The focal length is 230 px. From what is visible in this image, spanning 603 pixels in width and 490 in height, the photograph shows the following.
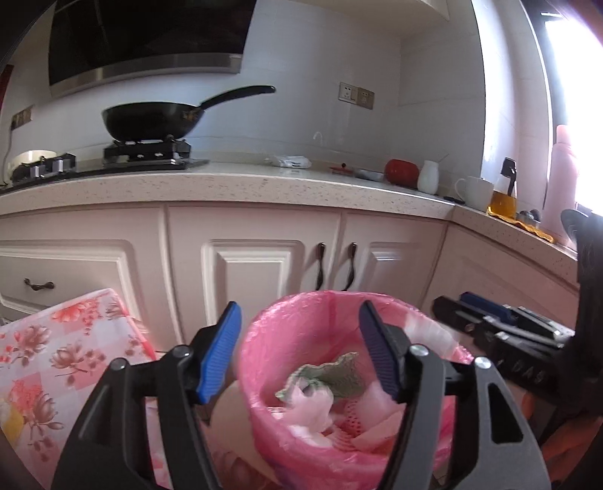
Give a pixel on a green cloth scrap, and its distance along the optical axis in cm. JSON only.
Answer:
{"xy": [339, 373], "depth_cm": 27.5}

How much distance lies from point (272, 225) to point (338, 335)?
0.20 m

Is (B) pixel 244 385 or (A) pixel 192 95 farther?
(A) pixel 192 95

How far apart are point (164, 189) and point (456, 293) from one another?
24.49 inches

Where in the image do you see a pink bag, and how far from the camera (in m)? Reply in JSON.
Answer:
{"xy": [256, 339], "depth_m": 0.205}

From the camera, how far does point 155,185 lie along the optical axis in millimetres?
267

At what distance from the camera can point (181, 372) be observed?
7.0 centimetres

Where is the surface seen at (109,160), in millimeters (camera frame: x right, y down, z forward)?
(-467, -216, 393)

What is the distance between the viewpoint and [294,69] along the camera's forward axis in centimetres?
73.6

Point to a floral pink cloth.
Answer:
(57, 351)

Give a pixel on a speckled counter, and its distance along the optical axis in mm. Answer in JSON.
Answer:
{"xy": [264, 185], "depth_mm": 315}

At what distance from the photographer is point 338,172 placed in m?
0.81

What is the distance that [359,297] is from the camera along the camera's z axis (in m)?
0.30

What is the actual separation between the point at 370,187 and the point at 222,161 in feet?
2.13

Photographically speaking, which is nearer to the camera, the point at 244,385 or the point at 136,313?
the point at 244,385

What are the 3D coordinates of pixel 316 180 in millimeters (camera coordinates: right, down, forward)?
(24, -101, 338)

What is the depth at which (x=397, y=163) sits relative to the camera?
75.9 cm

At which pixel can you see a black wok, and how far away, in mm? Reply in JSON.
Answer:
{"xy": [151, 121], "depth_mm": 398}

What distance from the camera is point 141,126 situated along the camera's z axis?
0.40 metres

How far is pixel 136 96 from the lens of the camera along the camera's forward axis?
1.929 feet

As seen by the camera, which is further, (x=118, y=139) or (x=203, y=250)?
(x=118, y=139)

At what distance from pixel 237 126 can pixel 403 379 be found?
0.92 meters
